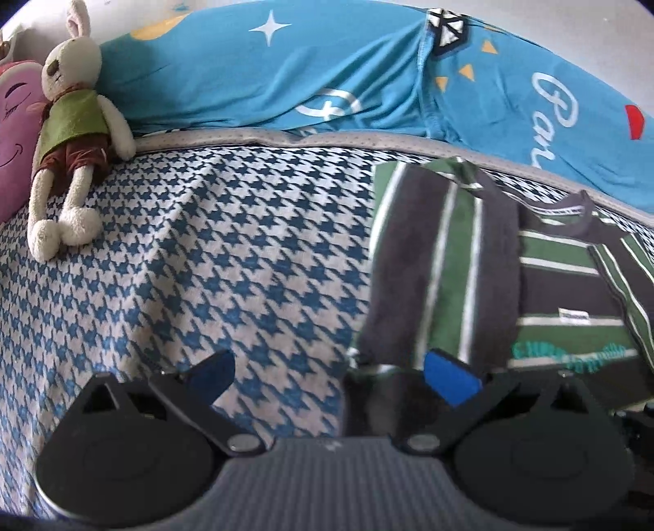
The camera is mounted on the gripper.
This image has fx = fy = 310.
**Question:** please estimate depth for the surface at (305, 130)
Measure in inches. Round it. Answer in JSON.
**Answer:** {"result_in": 13}

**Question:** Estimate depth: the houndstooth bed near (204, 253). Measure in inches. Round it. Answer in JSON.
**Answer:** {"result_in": 9}

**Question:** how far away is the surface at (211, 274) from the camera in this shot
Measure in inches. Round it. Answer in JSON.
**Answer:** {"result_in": 8}

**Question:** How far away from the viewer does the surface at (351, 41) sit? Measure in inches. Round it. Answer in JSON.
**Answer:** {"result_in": 10}

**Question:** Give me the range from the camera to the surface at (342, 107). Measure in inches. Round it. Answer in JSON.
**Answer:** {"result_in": 12}

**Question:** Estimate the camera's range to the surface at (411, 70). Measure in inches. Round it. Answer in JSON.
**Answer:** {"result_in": 10}

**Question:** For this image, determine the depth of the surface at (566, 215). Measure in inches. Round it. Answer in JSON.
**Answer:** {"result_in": 10}

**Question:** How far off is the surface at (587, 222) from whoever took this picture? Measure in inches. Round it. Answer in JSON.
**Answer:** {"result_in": 9}

